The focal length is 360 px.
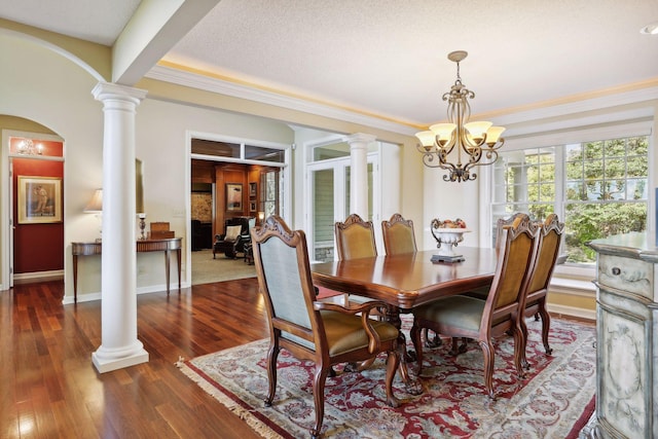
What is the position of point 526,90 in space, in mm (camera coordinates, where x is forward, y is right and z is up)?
(4020, 2180, 1416)

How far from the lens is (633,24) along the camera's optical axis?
2584 mm

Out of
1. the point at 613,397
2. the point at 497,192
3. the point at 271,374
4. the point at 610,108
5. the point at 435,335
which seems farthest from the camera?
the point at 497,192

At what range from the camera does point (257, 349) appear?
10.1 ft

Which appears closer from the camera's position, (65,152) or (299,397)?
(299,397)

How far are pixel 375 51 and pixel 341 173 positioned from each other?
3.46 m

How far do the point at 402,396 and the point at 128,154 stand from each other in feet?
8.51

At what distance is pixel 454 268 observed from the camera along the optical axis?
2.67 m

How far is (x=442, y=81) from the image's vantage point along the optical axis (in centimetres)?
372

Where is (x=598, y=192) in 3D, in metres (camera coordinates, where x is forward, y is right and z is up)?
(4.34, 3.21, 0.32)

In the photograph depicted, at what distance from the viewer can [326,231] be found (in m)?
6.92

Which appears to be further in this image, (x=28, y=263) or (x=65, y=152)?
(x=28, y=263)

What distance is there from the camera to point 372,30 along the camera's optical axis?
2664 millimetres

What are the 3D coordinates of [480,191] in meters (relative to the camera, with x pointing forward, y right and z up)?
(5.23, 2.17, 0.40)

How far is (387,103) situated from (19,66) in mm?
4586

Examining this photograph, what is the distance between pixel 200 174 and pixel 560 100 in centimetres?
923

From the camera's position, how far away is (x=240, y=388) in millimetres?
2395

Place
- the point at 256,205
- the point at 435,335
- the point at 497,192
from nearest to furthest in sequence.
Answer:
the point at 435,335 → the point at 497,192 → the point at 256,205

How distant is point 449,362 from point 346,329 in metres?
1.24

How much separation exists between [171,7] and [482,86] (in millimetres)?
3226

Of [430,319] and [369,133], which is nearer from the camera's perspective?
[430,319]

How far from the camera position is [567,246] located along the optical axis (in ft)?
15.0

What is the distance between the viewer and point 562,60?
3.19m
